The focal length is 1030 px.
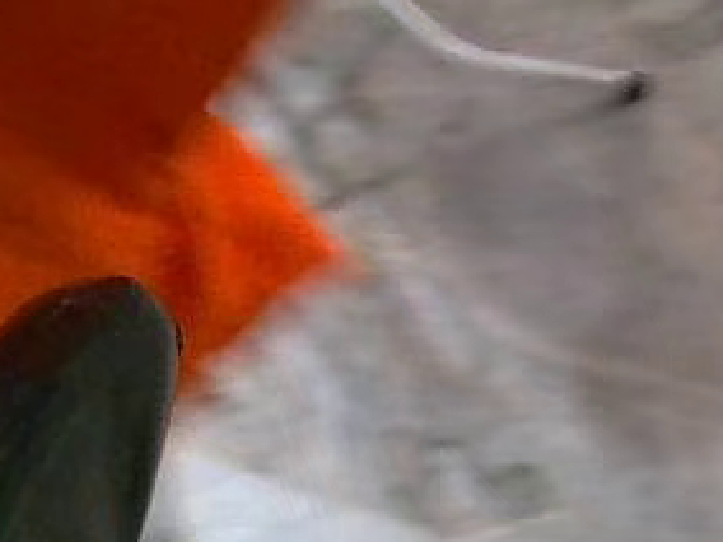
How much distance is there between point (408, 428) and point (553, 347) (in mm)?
153

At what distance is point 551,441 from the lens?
0.903m

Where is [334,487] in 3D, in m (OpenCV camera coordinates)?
(-0.025, 0.194, 0.937)

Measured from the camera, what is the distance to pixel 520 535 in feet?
2.839

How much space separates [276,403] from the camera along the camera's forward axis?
3.317ft

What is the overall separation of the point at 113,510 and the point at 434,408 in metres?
0.879

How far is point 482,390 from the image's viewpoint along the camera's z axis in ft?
3.122

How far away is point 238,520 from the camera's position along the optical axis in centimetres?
94.5

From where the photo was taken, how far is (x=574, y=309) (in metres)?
0.975

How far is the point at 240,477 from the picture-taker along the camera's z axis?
972 mm

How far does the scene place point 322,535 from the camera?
91.4cm

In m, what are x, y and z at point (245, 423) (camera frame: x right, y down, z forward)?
(-0.112, 0.147, 1.006)

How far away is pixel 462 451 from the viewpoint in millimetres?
921

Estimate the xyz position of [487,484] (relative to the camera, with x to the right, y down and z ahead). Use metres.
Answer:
(0.107, 0.186, 0.897)
